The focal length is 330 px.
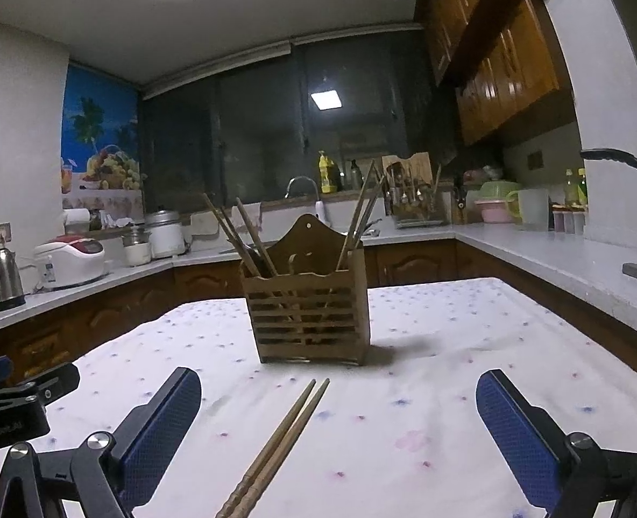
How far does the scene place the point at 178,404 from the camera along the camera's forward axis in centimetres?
9.0

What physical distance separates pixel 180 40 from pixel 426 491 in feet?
8.331

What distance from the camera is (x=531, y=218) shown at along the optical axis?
104.2 cm

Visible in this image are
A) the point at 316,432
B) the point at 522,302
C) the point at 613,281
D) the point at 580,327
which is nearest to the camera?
the point at 316,432

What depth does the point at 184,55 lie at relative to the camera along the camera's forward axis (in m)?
1.995

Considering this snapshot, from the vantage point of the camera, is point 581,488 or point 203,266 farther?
point 203,266

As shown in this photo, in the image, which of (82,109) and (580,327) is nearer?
(580,327)

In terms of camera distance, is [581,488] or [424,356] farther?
[424,356]

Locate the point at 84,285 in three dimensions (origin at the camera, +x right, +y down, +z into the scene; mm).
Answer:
(-984, 98, 1136)

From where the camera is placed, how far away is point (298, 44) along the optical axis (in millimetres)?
2041

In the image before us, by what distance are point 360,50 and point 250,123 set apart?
936mm

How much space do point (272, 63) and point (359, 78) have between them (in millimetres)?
654

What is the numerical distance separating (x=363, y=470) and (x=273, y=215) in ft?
6.399

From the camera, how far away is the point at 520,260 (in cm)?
62.4

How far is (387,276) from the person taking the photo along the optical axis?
1.443 metres

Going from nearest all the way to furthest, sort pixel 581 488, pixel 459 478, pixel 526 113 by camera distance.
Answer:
pixel 581 488
pixel 459 478
pixel 526 113

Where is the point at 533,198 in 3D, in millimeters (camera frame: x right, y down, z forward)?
(795, -235, 1030)

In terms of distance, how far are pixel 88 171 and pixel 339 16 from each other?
1.951 m

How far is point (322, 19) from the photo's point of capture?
1828 mm

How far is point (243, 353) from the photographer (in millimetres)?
458

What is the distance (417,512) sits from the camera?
0.150 meters

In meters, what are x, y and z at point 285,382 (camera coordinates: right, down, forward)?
(-0.039, 0.139, 0.359)

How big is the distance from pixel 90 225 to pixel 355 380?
1.978 metres
